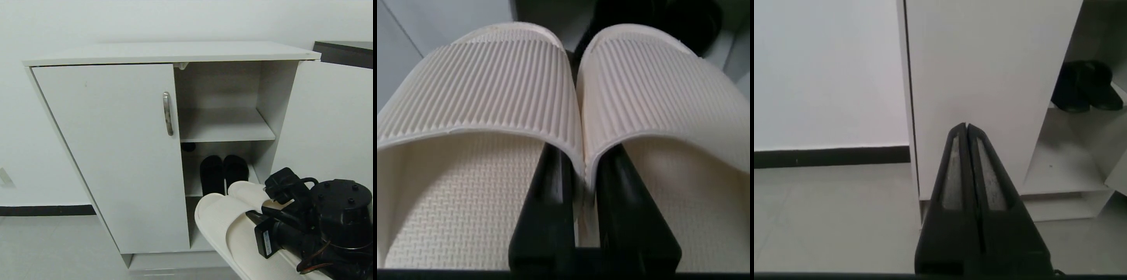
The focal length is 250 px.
* **the point at 1001,73 z-depth:** 0.373 m
* **camera distance difference the point at 885,178 vs the point at 1023,110:** 0.334 m
* **the pale floor at 799,217 depth:** 0.669 m
* **depth at the point at 1099,63:** 0.555 m
